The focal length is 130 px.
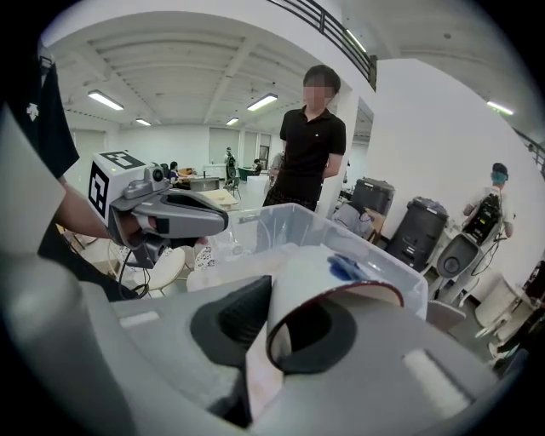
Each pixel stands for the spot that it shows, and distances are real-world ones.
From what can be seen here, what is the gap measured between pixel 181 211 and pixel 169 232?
0.027 meters

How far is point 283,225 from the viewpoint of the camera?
64.6 cm

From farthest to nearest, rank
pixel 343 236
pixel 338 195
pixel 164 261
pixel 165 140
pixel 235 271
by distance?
pixel 165 140
pixel 338 195
pixel 164 261
pixel 235 271
pixel 343 236

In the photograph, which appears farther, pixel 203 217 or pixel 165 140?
pixel 165 140

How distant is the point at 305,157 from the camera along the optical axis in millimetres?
720

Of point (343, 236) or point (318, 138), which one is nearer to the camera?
point (343, 236)

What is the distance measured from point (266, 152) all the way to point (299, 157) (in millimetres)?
5670

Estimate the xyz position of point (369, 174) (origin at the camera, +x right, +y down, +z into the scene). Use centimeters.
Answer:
(187.1, -79.3, 215.0)

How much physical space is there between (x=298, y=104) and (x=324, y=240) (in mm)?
3779

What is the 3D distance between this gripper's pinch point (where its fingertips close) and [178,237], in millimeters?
106

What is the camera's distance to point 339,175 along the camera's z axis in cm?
188.3

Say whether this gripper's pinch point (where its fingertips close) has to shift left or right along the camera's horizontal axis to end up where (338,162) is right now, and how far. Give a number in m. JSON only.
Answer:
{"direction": "right", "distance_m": 0.395}

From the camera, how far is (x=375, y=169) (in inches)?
79.96

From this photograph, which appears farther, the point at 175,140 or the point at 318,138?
the point at 175,140

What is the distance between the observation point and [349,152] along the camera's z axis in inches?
70.33

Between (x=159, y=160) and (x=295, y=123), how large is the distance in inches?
245.51

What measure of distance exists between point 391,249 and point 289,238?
6.102ft

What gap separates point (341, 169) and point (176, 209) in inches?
86.19

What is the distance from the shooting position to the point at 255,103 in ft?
7.725

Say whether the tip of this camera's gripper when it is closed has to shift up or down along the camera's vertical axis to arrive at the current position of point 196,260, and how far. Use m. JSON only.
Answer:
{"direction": "down", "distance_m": 0.255}

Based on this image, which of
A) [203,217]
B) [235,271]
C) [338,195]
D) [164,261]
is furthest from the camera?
[338,195]

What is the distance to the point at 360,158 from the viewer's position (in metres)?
4.347

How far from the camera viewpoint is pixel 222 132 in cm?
499.6

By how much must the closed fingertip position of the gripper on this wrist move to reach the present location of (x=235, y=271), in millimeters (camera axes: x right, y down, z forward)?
(-178, 217, 455)

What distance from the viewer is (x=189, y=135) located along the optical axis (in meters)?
4.340

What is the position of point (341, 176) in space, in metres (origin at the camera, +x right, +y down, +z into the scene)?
(1.101, -0.614, 1.922)

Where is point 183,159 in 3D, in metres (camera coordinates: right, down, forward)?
(-3.946, -2.357, 4.627)
